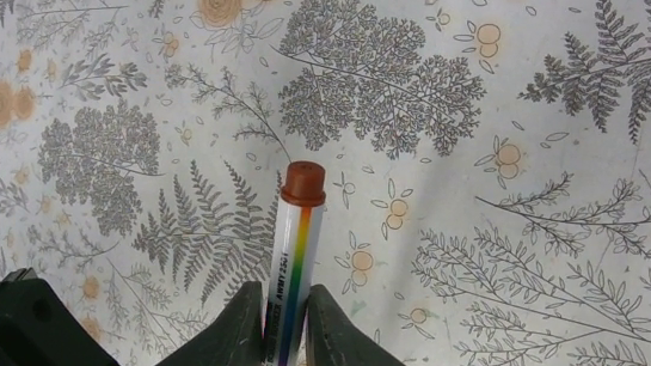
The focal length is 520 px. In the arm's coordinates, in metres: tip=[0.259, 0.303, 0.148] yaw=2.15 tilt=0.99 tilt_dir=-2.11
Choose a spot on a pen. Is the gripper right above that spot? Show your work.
Pen: pixel (302, 194)
Spot straight below the gripper: (441, 262)
Gap right in the image ≈ 0.020 m (as if seen from straight overhead; perspective puts the point's pixel left of the landing spot)
Gap up in the image ≈ 0.027 m
Image right, in the arm's axes = (cos(yaw), sin(yaw)) = (cos(2.15), sin(2.15)) = (-0.547, 0.837)
Image up, in the arm's axes = (-sin(yaw), cos(yaw)) = (-0.837, -0.547)
Move = gap right × image right + gap up × image up = 0.020 × (-0.547, 0.837) + 0.027 × (-0.837, -0.547) = (-0.034, 0.002) m
New position = tip + move = (0.259, 0.303) + (-0.034, 0.002) = (0.225, 0.305) m
Length of the move = √((-0.034)² + 0.002²) = 0.034 m
Lined up (within 0.02 m)? 0.034 ≥ 0.02, so no
